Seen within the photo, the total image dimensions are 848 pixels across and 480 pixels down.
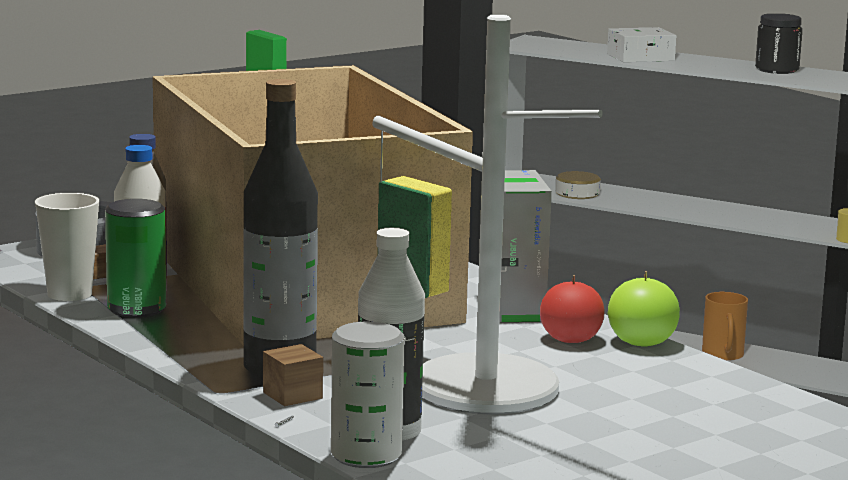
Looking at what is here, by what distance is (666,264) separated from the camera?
515.5 centimetres

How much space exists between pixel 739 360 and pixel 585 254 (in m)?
1.63

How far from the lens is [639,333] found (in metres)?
2.08

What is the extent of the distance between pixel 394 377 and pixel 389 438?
5.8 centimetres

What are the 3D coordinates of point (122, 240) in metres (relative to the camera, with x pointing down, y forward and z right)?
(0.001, 2.135, -0.332)

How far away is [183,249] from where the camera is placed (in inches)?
89.99

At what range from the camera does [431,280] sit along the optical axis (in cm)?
201.4

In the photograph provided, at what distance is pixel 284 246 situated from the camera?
6.413ft

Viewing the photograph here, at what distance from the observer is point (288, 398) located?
75.51 inches

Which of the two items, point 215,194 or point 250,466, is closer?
point 215,194

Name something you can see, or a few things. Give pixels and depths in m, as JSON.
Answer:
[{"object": "bottle", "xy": [279, 238], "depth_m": 1.952}, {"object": "can", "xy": [367, 394], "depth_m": 1.749}]

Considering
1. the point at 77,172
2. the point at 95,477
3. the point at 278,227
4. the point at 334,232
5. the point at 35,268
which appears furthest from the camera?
the point at 77,172

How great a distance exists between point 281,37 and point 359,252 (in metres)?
1.79

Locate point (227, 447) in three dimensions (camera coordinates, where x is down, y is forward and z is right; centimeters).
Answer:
(41.5, 386.9, -39.3)

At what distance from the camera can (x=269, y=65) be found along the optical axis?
12.580ft

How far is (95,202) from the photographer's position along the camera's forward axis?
2.20 meters

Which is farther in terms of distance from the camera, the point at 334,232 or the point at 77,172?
the point at 77,172

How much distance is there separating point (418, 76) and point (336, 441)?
5.76 meters
